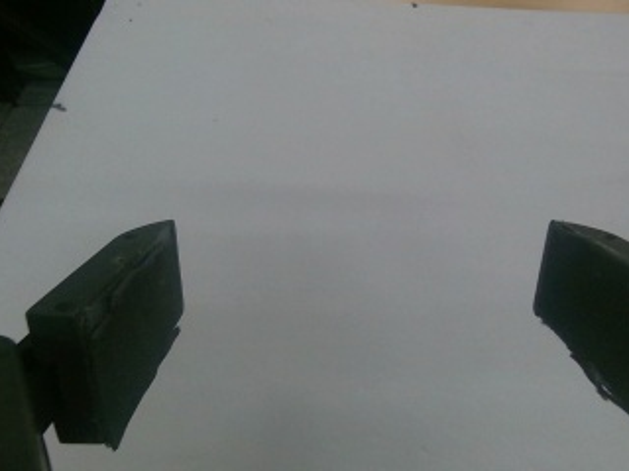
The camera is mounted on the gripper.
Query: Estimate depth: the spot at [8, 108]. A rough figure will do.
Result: 1170 mm
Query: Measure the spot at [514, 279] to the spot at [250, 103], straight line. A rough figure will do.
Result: 152 mm
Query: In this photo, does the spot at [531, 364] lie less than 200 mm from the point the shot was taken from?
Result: yep
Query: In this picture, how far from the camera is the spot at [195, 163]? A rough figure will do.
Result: 194 mm
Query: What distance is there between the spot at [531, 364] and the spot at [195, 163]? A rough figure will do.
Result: 159 mm
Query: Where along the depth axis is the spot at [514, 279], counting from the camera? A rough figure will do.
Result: 170 mm
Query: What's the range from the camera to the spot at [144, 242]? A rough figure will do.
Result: 83 mm
